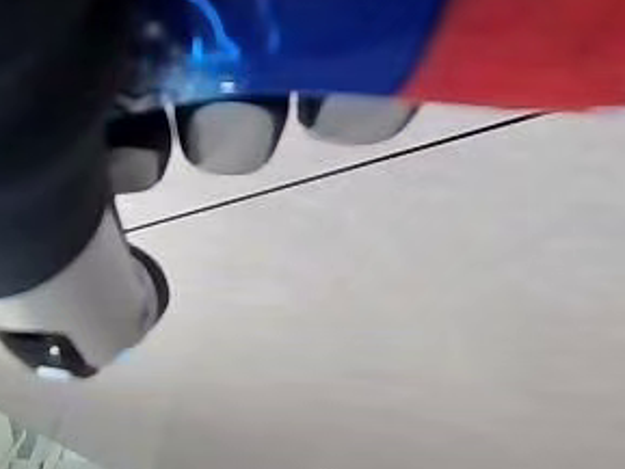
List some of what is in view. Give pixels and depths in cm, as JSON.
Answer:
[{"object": "pale wall", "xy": [498, 353], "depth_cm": 99.8}]

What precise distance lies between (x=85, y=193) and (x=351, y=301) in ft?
2.92

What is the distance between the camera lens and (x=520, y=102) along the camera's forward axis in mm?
103

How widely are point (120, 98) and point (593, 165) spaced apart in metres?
0.65

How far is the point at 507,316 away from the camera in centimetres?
92.1

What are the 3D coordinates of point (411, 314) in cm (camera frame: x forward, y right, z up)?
(96.0, 13.3, -10.9)

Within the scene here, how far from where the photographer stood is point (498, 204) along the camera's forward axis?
0.74m

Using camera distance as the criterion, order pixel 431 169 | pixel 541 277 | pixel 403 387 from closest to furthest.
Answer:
pixel 431 169
pixel 541 277
pixel 403 387

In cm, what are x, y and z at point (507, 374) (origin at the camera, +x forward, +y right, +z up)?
(104.6, 27.8, -20.3)

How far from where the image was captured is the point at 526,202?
0.74 metres

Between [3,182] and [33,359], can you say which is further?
[33,359]

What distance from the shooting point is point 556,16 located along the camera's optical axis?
0.270ft

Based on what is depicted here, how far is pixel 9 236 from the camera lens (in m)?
0.08

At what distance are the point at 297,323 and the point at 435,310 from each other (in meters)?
0.22

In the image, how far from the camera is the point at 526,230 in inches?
30.51

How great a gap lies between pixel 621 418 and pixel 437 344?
0.971 ft

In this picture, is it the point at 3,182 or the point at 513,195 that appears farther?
the point at 513,195

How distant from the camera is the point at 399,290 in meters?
0.92
